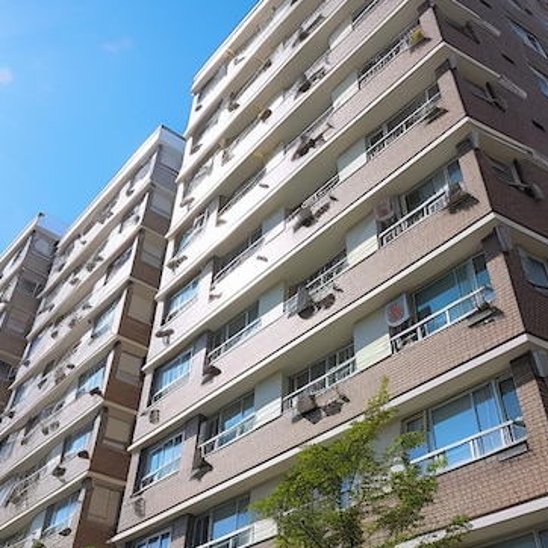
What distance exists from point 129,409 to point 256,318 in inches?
310

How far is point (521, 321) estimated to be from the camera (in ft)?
42.0

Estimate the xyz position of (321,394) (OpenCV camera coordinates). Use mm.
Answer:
(1102, 2792, 16875)

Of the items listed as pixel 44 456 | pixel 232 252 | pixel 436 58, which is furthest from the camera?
pixel 44 456

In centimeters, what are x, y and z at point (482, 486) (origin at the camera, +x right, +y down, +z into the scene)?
(343, 350, 1207)

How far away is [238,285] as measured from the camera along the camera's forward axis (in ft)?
73.3

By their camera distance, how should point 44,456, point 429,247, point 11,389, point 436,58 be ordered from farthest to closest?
1. point 11,389
2. point 44,456
3. point 436,58
4. point 429,247

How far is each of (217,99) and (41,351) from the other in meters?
15.4

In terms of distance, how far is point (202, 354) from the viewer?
22.6 meters

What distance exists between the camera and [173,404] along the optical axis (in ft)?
74.2

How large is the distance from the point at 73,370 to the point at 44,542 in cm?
743

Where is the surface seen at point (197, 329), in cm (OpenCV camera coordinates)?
(-247, 177, 2318)

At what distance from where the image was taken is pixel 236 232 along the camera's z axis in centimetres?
2412

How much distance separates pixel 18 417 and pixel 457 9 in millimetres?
25546

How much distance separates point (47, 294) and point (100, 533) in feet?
67.6

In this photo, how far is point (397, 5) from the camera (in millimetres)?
21184

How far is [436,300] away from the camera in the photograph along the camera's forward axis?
15469 millimetres

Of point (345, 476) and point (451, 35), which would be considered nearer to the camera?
point (345, 476)

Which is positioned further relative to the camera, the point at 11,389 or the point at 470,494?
the point at 11,389

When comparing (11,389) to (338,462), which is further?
(11,389)

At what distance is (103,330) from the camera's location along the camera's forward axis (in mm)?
30223

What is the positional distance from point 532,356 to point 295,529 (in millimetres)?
5123

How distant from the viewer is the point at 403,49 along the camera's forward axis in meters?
20.2
